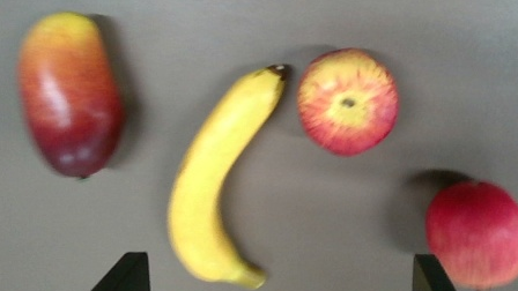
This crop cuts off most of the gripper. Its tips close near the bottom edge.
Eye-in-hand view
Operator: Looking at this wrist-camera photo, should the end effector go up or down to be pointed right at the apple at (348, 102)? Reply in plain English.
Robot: For the fingers to point right at the apple at (348, 102), the wrist-cam view says move up.
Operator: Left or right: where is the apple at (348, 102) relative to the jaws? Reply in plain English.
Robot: For alignment with the apple at (348, 102), the direction of travel is right.
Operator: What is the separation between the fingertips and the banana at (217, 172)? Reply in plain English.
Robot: Measured at the fingertips, my distance to the banana at (217, 172) is 0.182 m.
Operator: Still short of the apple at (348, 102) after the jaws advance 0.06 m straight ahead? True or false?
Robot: True
